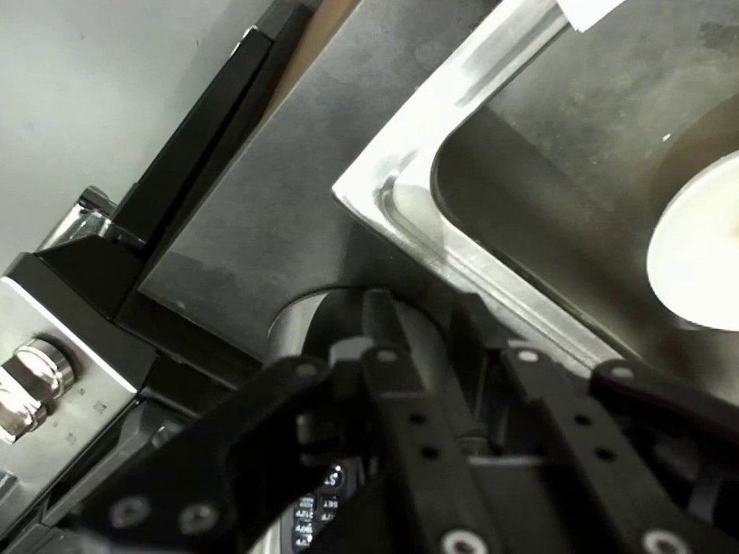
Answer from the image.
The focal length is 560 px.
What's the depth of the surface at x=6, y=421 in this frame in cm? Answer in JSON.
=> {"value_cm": 44.4}
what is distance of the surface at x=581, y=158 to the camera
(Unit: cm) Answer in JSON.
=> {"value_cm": 52.1}
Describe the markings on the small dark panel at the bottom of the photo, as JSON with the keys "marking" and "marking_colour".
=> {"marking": "printed letters and numbers", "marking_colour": "white"}
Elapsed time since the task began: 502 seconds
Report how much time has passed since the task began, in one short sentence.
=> 502 seconds have passed since the task began.
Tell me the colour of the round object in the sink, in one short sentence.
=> The round object in the sink is white.
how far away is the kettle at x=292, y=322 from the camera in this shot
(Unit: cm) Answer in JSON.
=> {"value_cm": 43.8}
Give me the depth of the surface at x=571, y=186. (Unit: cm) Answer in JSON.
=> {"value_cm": 52.5}
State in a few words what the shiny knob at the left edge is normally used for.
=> Adjusting the appliance's heat
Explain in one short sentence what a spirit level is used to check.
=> A spirit level is used to check whether a surface is perfectly horizontal or vertical.
